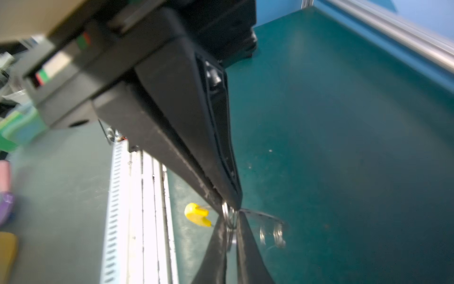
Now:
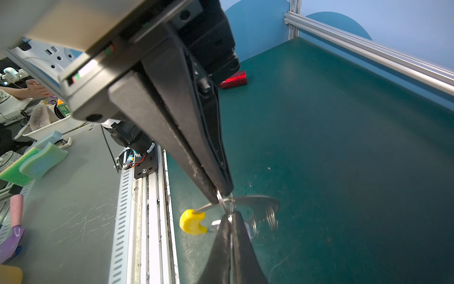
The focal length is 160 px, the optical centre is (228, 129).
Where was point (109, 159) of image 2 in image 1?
[99, 129]
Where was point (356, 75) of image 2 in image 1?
[372, 56]
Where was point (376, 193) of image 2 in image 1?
[378, 183]
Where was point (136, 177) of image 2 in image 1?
[130, 151]
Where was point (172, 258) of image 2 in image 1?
[167, 232]
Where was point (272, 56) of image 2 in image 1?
[282, 27]
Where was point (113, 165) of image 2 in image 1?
[104, 136]
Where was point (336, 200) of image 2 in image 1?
[337, 187]
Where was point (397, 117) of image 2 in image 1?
[410, 105]
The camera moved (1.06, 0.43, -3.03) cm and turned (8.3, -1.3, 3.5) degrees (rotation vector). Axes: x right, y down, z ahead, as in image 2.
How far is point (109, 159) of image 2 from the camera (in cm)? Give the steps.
Match in image 1: (99, 129)
Lens distortion: small
Corrected for the turn = (99, 129) rotated by (-8.3, 1.3, -3.5) degrees = (104, 160)
Disparity in x = 104 - 109 = -5 px, too small to triangulate
Depth: about 53.6 cm
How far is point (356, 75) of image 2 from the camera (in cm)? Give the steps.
Match in image 1: (372, 56)
Lens distortion: small, but non-square pixels can throw off triangulation
Depth: about 51.6 cm
